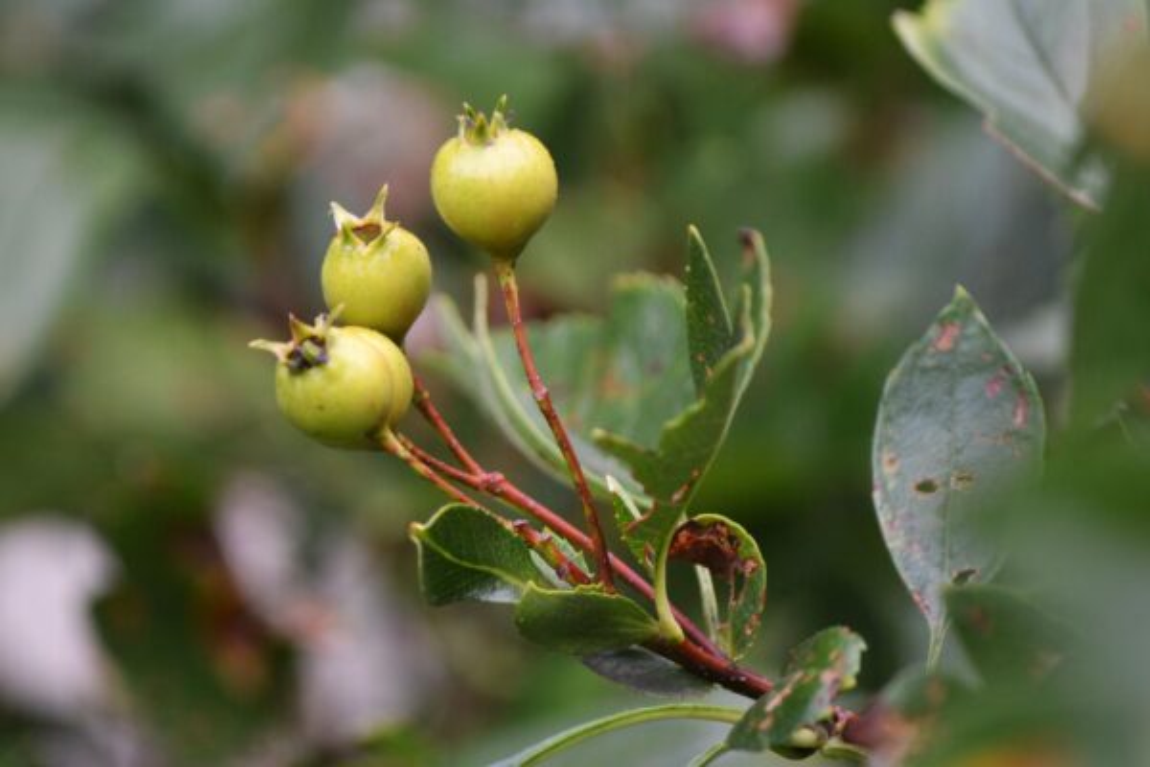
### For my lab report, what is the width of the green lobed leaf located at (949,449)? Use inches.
around 0.5 inches

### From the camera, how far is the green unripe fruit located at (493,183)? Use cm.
around 21.4 centimeters

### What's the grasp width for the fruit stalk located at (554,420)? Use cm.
around 0.1 centimeters

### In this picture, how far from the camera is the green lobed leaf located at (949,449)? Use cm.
around 22.6 centimeters

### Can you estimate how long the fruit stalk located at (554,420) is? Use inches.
around 1.1 inches

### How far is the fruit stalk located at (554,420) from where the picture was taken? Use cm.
around 21.0 centimeters

